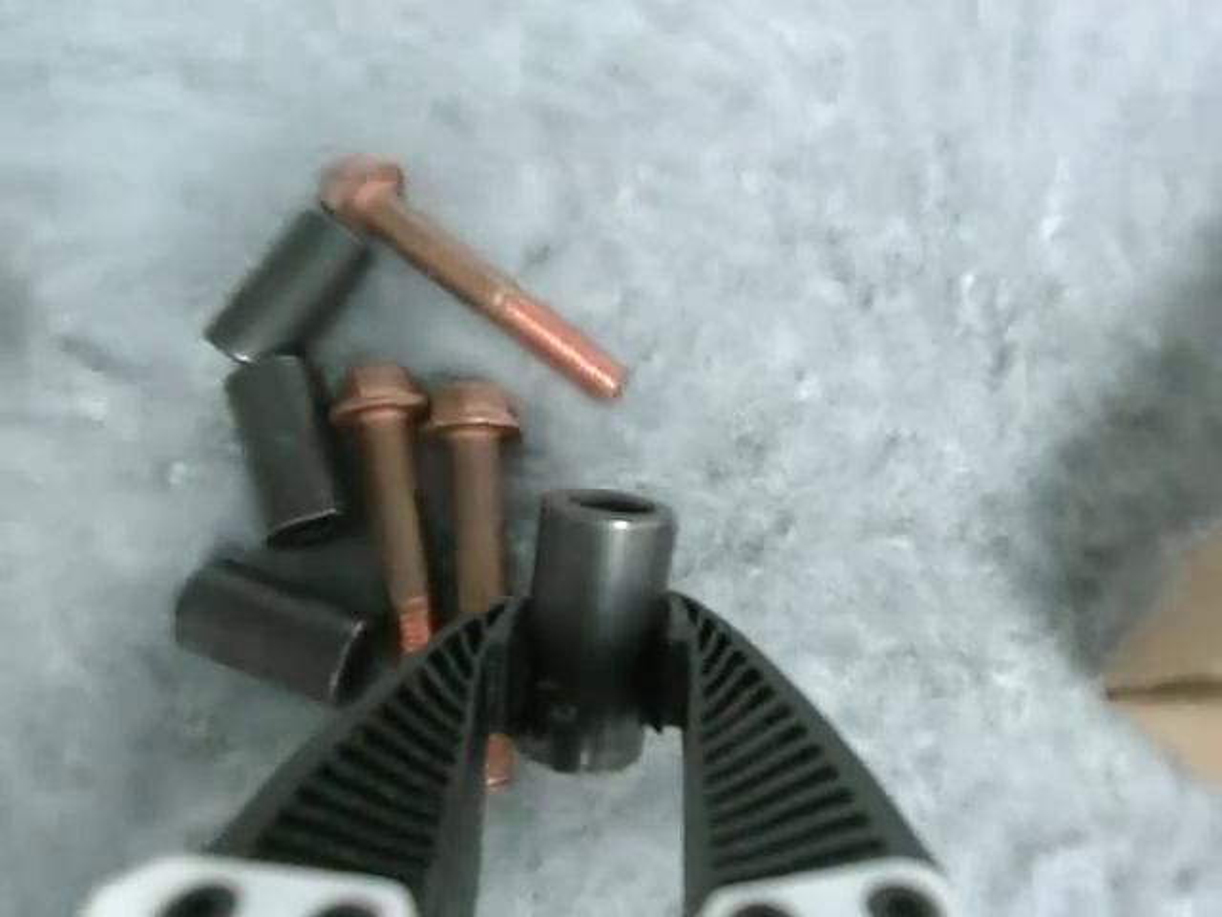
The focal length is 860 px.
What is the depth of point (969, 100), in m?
0.187
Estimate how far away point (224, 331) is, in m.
0.165
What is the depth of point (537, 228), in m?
0.185
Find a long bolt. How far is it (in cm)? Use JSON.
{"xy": [363, 186], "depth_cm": 17.4}
